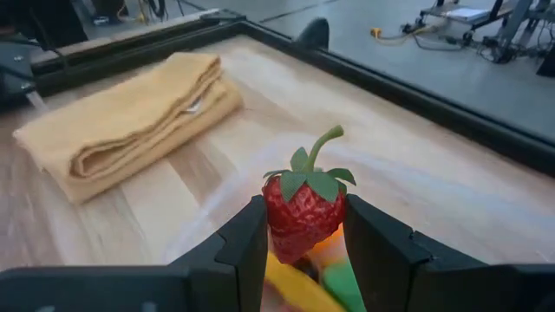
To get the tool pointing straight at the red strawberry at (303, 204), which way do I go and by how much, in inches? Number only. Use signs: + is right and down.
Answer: [-0.1, -0.2]
